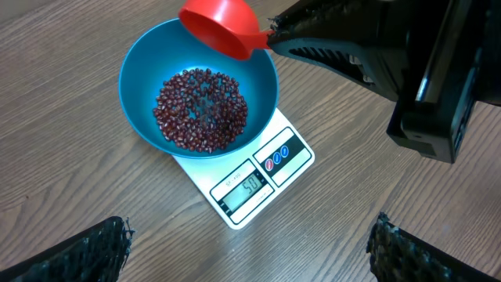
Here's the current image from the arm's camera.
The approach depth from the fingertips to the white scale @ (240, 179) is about 202 mm.
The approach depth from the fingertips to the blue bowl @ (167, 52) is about 252 mm.
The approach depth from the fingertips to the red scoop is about 121 mm.
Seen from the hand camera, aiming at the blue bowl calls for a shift up.
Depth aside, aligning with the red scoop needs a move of 21 mm to the left and 70 mm up.
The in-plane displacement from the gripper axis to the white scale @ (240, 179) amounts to 14 mm to the left and 116 mm down.
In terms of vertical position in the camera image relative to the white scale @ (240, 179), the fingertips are further down.
